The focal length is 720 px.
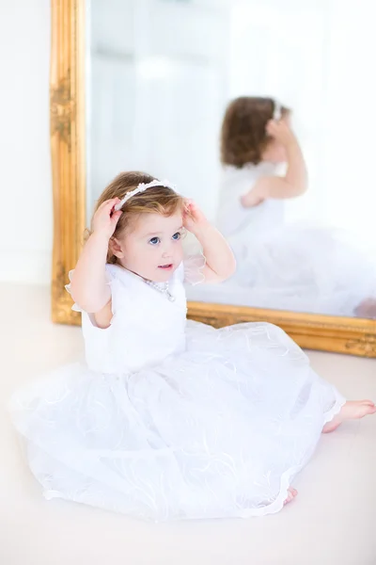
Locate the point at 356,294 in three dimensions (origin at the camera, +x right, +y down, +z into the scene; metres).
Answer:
(0.46, 0.03, 1.95)

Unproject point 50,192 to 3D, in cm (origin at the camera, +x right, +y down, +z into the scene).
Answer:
(-50, -33, 263)

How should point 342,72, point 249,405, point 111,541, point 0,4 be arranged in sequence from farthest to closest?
1. point 0,4
2. point 342,72
3. point 249,405
4. point 111,541

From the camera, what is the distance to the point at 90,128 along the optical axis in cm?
215

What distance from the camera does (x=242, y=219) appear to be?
2.05m

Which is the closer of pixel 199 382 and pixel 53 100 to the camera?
pixel 199 382

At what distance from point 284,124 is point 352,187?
0.84 feet

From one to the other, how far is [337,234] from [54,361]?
0.85 meters

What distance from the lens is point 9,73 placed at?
255 centimetres

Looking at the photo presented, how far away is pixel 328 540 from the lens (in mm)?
1157

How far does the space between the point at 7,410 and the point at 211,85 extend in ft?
3.39

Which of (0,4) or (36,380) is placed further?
(0,4)

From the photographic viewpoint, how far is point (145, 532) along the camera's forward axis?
1.18 metres

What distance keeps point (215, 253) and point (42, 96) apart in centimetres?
124

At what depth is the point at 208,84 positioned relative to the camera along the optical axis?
2012mm

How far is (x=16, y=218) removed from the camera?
8.85 feet

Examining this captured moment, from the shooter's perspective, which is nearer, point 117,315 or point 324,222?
point 117,315

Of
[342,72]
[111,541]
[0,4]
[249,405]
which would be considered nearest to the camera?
[111,541]

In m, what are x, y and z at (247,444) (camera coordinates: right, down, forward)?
(0.11, 0.29, 1.30)

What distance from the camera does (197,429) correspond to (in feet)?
4.30

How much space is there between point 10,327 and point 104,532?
119cm

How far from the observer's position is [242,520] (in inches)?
48.1

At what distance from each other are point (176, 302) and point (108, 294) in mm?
163
